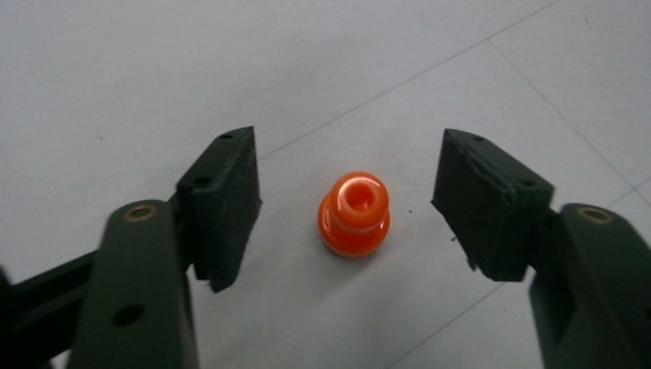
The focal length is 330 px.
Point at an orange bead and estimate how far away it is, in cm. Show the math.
Pixel: (353, 219)
Edge pixels: (318, 214), (389, 214)
Size in pixels = 389 - 318 = 71 px
Physical size: about 2.6 cm
Distance = focal length * physical size / size in pixels = 330 * 2.6 / 71 = 12.1 cm
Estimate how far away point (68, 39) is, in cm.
16.0
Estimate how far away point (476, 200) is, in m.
0.087
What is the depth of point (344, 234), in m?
0.117
